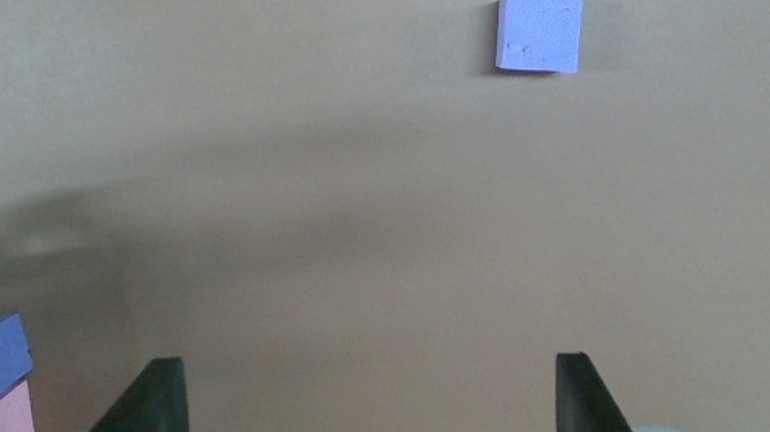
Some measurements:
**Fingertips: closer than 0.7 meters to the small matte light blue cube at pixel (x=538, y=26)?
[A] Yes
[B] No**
A

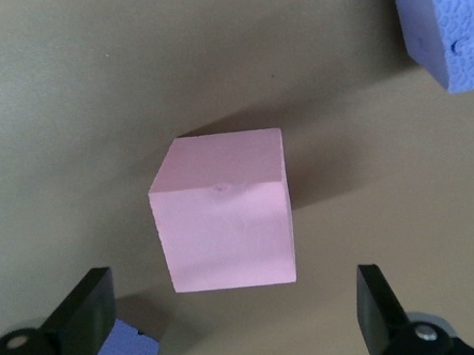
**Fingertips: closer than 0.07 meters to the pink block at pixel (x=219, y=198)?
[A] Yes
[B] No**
A

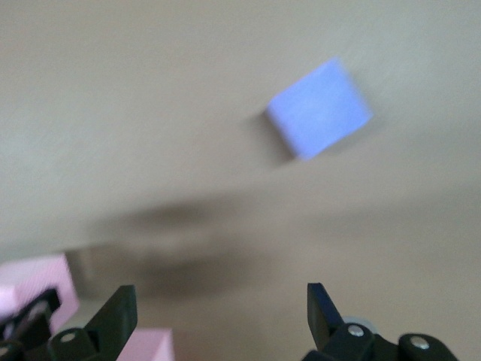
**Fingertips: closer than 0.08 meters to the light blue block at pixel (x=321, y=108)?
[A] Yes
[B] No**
B

